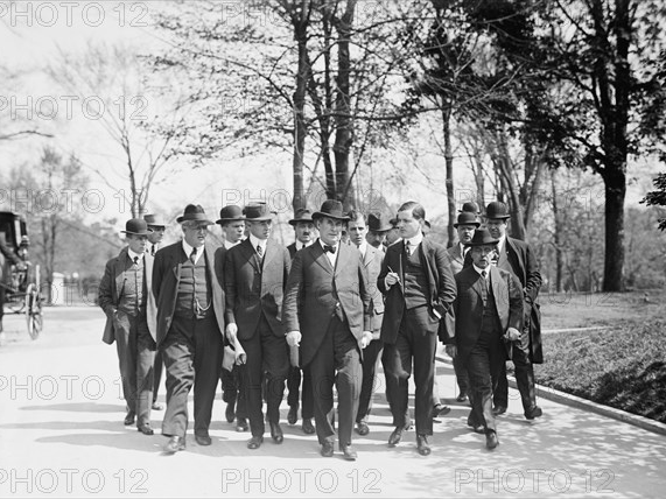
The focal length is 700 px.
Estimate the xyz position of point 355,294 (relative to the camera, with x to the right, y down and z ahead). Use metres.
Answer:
(0.20, 0.41, 6.51)

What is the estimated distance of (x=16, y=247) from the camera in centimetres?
1888

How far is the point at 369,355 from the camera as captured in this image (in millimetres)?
7627

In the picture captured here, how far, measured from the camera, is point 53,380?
34.3 feet

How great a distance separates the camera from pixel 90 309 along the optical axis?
106ft

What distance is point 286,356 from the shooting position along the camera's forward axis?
6865 millimetres

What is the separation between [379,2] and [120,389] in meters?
8.15

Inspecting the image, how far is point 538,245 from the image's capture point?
50.9 metres

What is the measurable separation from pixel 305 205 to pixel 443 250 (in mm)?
6898

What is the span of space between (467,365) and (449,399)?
7.51ft

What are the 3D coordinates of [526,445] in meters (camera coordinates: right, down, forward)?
(1.78, 1.81, 6.47)

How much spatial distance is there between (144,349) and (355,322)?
2.46 metres

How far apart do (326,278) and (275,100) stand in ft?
27.1

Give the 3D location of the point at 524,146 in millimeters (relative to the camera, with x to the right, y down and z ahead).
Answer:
(6399, -3453, 23536)

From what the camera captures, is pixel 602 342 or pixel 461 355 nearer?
pixel 461 355

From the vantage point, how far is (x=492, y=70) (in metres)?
21.7

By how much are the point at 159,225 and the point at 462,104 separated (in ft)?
20.3

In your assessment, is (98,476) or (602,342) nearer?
(98,476)

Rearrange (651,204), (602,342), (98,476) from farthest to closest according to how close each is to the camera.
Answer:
(602,342) > (651,204) > (98,476)

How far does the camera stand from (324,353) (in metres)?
6.41

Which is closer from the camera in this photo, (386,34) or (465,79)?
(386,34)

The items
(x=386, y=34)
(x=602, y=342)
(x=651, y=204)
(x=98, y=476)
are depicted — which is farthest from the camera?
(x=386, y=34)

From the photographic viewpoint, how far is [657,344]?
9.72m
